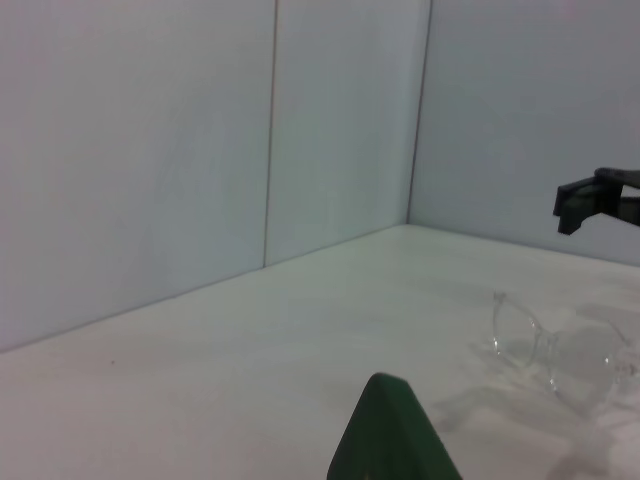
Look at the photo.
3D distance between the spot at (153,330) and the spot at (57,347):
8 cm
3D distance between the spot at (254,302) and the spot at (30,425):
26 cm
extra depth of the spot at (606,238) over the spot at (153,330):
35 cm
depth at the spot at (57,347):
47 cm
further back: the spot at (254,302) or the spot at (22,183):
The spot at (254,302)
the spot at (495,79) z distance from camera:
91 cm
